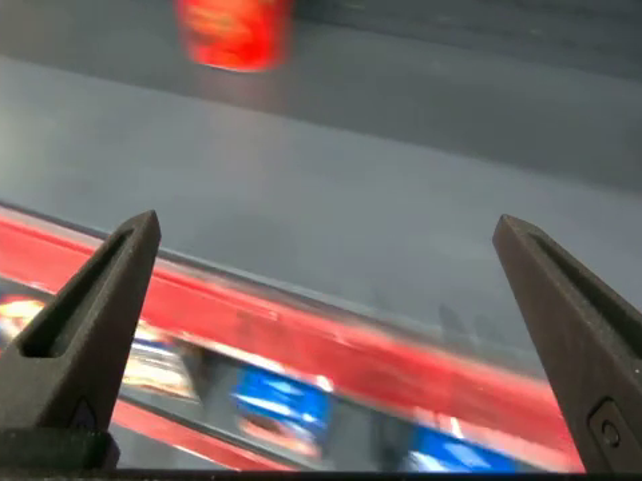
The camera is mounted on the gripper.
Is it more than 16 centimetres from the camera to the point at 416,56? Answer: Yes
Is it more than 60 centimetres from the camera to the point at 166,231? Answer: No
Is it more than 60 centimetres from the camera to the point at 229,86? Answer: No
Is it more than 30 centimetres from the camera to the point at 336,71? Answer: Yes
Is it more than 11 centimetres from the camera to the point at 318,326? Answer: Yes
